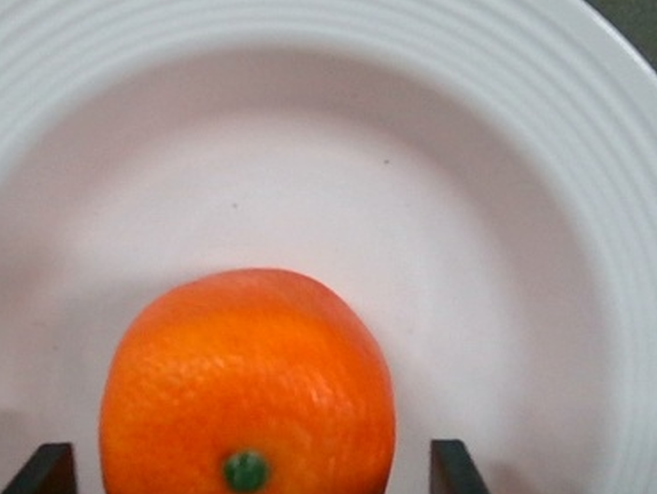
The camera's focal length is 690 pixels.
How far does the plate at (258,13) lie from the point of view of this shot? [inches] 6.0 in
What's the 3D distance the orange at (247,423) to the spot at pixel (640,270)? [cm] 9.4 cm
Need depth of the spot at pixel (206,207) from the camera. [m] 0.177 m
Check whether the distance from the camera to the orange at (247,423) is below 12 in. yep
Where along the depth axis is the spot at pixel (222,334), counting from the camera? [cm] 13.3 cm
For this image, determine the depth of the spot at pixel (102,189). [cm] 17.1 cm
